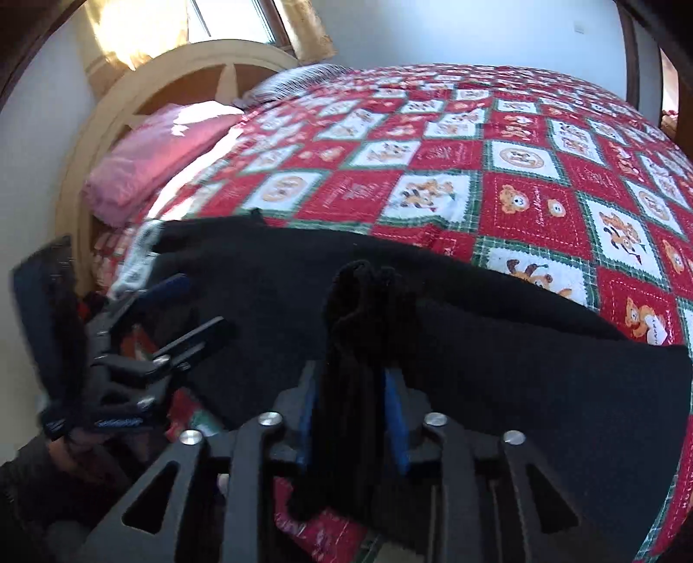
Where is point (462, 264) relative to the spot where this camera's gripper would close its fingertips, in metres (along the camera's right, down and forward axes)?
(0.063, -0.056, 0.011)

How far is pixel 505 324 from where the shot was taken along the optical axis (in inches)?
4.72

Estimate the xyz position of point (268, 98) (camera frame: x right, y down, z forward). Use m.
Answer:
(-0.366, -0.902, 0.917)

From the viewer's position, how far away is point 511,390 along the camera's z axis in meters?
0.103

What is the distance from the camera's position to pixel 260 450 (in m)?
0.062

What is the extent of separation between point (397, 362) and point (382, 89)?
0.687 meters

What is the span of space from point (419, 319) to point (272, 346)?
0.091 m

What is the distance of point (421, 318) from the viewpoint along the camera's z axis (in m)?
0.133

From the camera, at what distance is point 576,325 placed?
10.5 cm

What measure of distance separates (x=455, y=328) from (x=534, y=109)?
478mm

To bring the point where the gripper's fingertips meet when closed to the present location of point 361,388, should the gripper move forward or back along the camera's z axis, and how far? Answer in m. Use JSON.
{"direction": "back", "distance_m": 0.019}

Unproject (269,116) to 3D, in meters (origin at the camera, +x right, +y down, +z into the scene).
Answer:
(-0.245, -0.559, 0.657)

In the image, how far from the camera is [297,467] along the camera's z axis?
0.063 meters

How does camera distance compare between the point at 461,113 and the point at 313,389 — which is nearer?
the point at 313,389

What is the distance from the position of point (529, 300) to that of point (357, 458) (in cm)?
11.7

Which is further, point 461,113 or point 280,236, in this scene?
point 461,113

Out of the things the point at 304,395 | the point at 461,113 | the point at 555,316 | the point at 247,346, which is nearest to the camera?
the point at 304,395

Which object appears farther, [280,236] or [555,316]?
[280,236]

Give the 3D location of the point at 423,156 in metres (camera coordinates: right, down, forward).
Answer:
(0.085, -0.161, 0.265)

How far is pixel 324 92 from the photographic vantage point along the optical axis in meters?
0.705

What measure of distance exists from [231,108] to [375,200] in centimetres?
87.1

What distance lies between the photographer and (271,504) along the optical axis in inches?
1.95

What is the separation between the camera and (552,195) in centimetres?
17.2

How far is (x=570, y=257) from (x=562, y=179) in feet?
0.385

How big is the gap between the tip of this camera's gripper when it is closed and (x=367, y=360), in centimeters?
1.9

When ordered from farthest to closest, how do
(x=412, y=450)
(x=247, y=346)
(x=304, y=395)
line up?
(x=247, y=346)
(x=304, y=395)
(x=412, y=450)

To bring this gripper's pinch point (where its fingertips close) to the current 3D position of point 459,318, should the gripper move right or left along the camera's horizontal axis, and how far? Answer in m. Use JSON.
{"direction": "right", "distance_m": 0.056}
